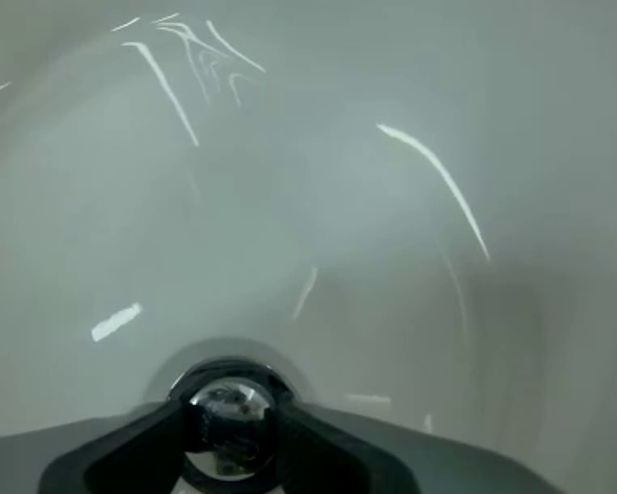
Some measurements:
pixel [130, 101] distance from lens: 0.183 meters.
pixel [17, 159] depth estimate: 0.135 meters.
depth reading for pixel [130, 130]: 0.173 meters.
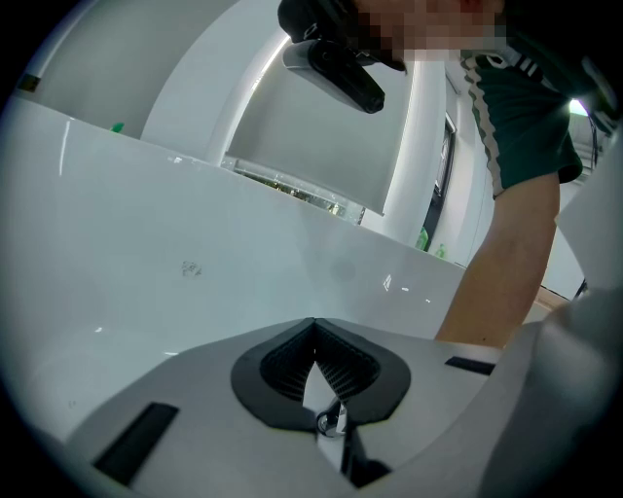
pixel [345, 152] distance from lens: 0.543 meters.
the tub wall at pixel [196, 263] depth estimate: 0.231 meters.
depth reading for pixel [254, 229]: 0.249 meters.
